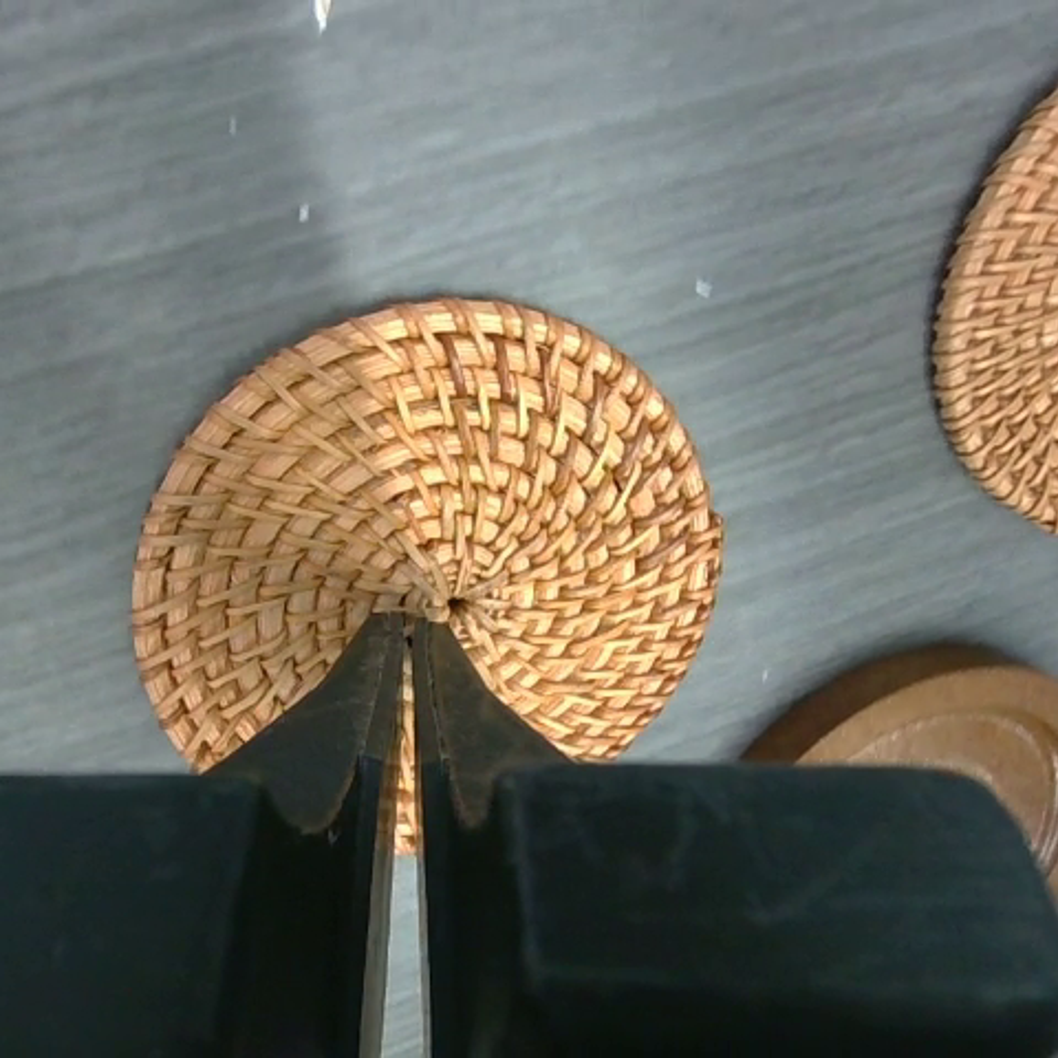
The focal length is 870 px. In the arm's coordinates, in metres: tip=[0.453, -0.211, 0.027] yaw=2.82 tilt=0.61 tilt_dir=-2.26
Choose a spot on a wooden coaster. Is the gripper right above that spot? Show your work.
Wooden coaster: pixel (975, 715)
Where the gripper would land: (391, 611)
Gap right in the image ≈ 0.130 m
Gap up in the image ≈ -0.035 m
Image right, in the arm's axes = (cos(yaw), sin(yaw)) = (cos(2.82), sin(2.82)) = (-0.949, 0.316)
Image up, in the arm's axes = (-sin(yaw), cos(yaw)) = (-0.316, -0.949)
Move = gap right * image right + gap up * image up = 0.130 * (-0.949, 0.316) + (-0.035) * (-0.316, -0.949) = (-0.112, 0.074) m
New position = tip + move = (0.453, -0.211) + (-0.112, 0.074) = (0.341, -0.137) m
Length of the move = sqrt((-0.112)^2 + 0.074^2) = 0.134 m
Lined up (within 0.02 m)? 0.134 >= 0.02, so no
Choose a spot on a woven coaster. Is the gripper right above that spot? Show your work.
Woven coaster: pixel (466, 463)
Where the gripper would land: (391, 611)
Gap right in the image ≈ 0.010 m
Gap up in the image ≈ 0.029 m
Image right, in the arm's axes = (cos(yaw), sin(yaw)) = (cos(2.82), sin(2.82)) = (-0.949, 0.316)
Image up, in the arm's axes = (-sin(yaw), cos(yaw)) = (-0.316, -0.949)
Move = gap right * image right + gap up * image up = 0.010 * (-0.949, 0.316) + 0.029 * (-0.316, -0.949) = (-0.019, -0.024) m
New position = tip + move = (0.453, -0.211) + (-0.019, -0.024) = (0.434, -0.235) m
Length of the move = sqrt((-0.019)^2 + (-0.024)^2) = 0.031 m
Lined up (within 0.02 m)? 0.031 >= 0.02, so no
